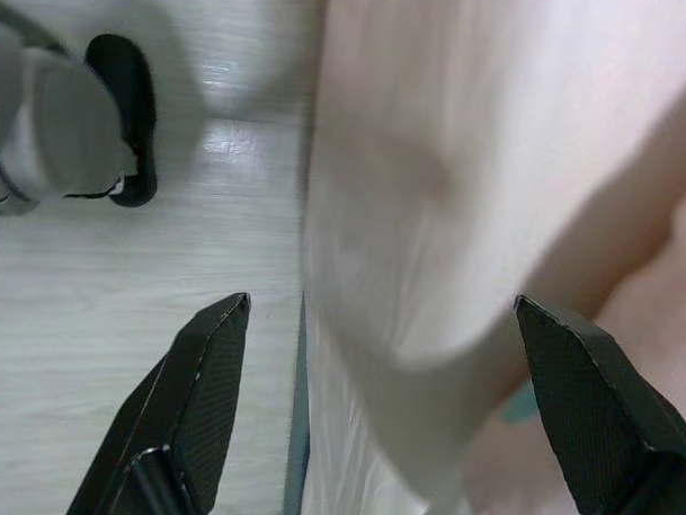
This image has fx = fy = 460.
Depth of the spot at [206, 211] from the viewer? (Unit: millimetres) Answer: The spot at [206, 211] sits about 629 mm away.
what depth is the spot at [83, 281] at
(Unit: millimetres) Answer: I'd estimate 643 mm.
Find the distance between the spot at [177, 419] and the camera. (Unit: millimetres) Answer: 70 mm or so.
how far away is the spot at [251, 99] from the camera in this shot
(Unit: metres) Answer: Roughly 0.572 m.
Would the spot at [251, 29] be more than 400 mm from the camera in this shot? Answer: Yes.
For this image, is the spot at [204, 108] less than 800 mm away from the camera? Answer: Yes.
